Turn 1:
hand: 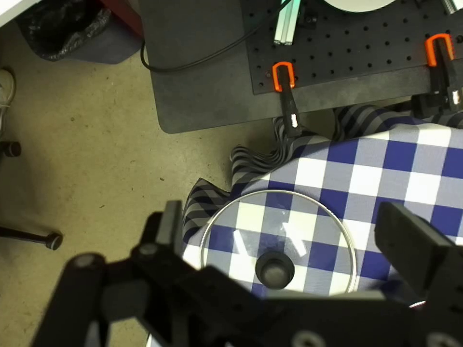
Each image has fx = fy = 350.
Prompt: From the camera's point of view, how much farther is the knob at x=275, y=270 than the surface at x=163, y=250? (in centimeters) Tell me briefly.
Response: Looks like 42.5 cm.

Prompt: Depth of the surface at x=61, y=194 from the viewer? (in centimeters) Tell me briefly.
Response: About 156.7 cm from the camera.

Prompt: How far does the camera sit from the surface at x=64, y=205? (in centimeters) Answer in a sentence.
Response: It's about 157.2 cm away.

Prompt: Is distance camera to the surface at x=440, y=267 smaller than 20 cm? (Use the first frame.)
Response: Yep

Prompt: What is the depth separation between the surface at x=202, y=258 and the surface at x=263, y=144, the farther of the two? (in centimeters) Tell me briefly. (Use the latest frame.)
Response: 81.4 cm.

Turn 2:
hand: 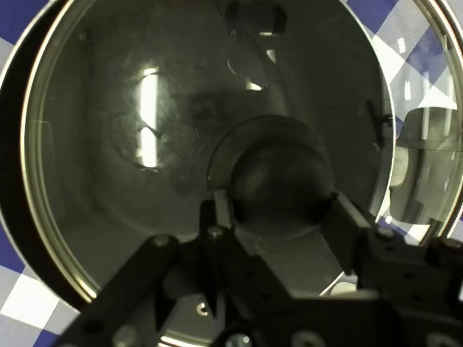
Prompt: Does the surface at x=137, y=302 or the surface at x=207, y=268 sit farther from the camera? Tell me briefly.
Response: The surface at x=207, y=268, I'd say.

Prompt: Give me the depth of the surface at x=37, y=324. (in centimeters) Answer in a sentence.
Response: The camera is 32.0 cm from the surface at x=37, y=324.

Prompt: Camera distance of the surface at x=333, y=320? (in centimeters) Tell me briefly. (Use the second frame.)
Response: 9.0 cm or so.

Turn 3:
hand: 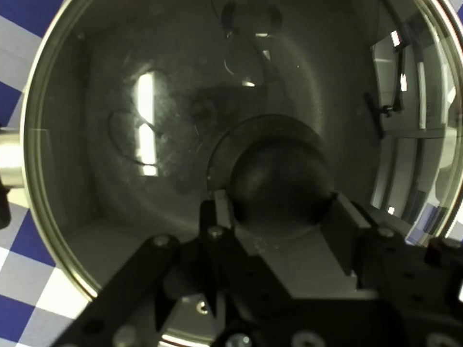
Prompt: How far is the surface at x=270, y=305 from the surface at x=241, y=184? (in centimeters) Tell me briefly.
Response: Looks like 7.5 cm.

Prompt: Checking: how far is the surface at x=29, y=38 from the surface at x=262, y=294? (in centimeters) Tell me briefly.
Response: Somewhere around 26.1 cm.

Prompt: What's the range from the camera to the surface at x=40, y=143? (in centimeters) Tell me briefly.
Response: Estimated at 18.9 cm.

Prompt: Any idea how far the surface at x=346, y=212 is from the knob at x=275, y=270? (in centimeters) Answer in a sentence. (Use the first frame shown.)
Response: It comes to 14.4 cm.

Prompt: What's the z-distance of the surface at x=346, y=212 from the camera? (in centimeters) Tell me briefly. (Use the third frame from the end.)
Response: About 56.3 cm from the camera.

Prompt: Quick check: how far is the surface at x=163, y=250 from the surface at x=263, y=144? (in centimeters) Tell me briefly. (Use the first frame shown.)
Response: Just about 132.1 cm.

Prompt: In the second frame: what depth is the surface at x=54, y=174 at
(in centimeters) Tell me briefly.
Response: 19.9 cm.

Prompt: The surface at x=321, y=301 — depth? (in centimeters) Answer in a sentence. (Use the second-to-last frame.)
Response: It's roughly 9.8 cm from the lens.

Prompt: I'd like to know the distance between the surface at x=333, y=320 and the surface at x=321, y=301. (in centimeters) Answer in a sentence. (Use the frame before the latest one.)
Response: My estimate is 0.8 cm.

